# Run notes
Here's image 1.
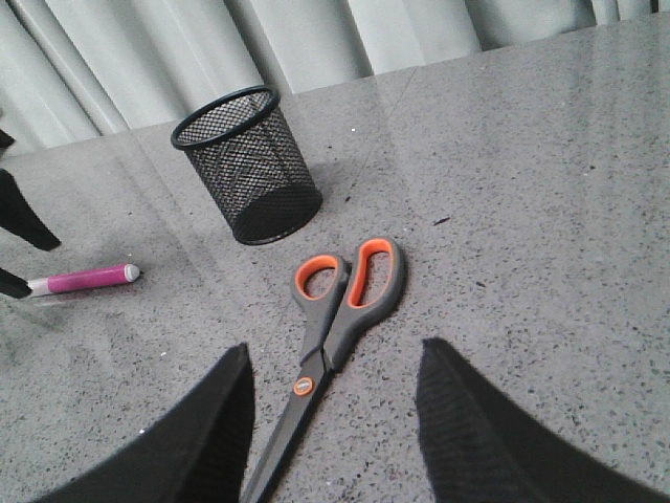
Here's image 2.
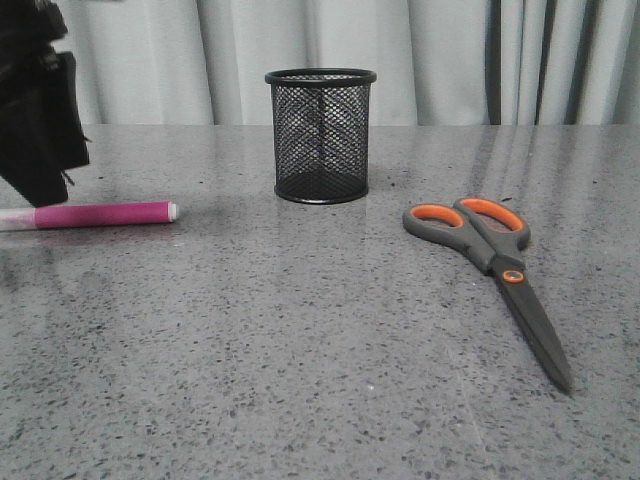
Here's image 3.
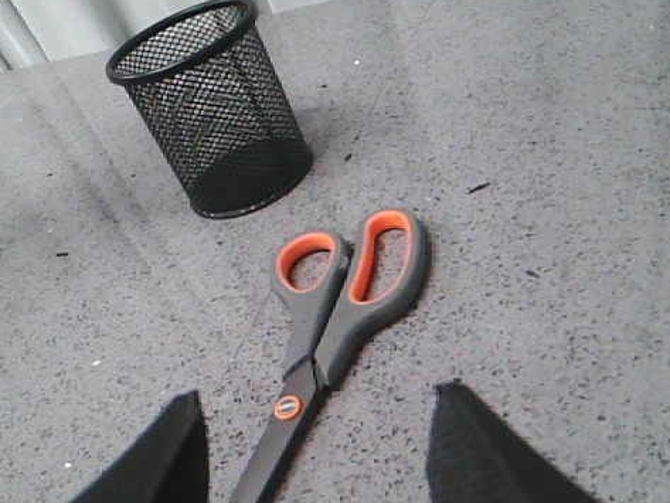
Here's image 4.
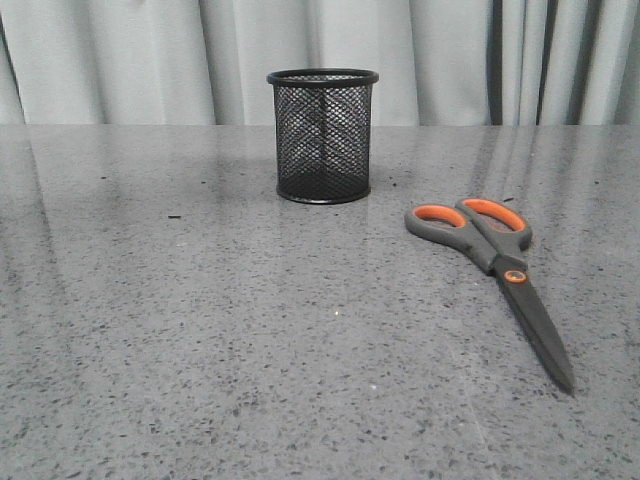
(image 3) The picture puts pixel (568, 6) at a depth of 47.2 centimetres.
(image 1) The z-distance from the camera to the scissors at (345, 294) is 31.3 centimetres.
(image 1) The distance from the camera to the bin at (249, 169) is 38.5 centimetres.
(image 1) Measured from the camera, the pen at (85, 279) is 44.3 centimetres away.
